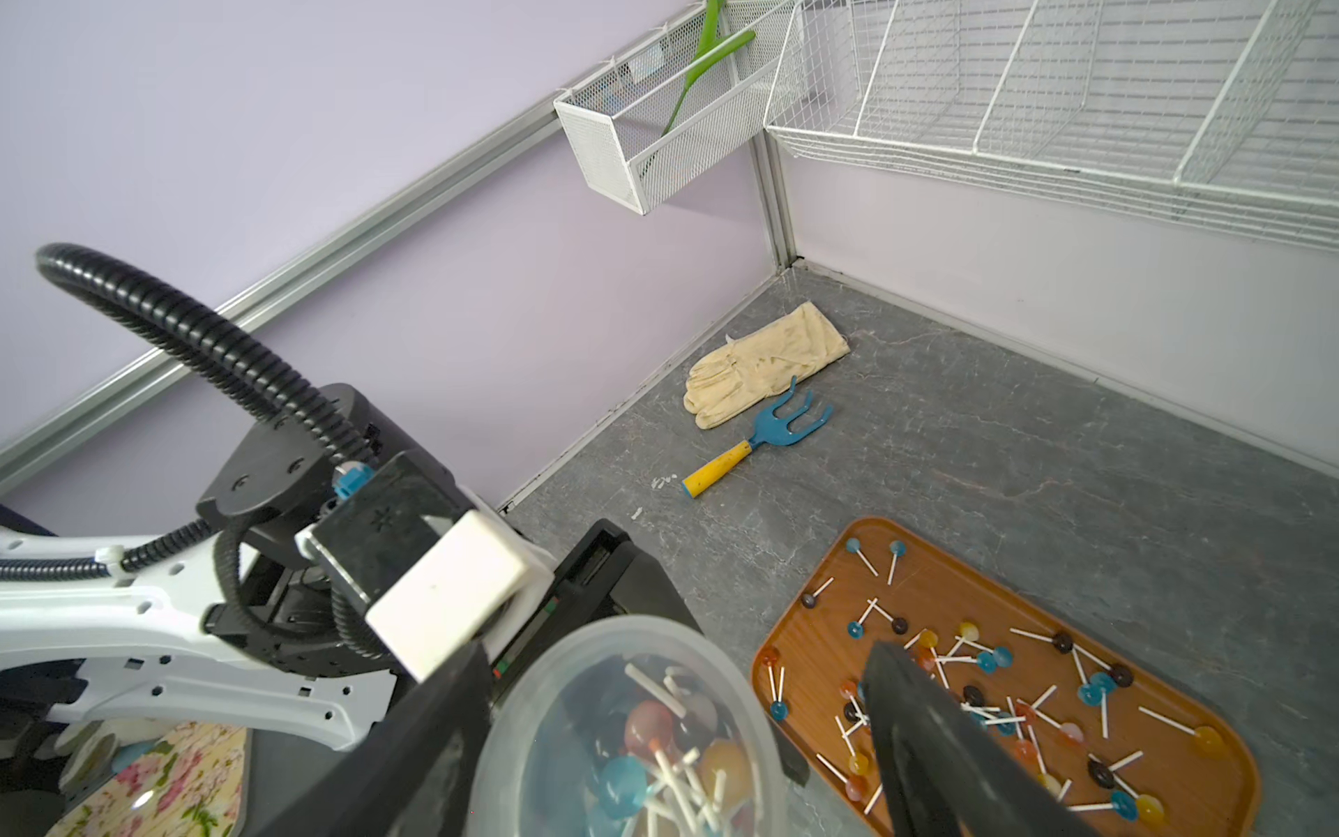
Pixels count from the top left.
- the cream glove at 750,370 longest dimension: 24.4 centimetres
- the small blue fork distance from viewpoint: 62.9 centimetres
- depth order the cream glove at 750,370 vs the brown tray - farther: the cream glove
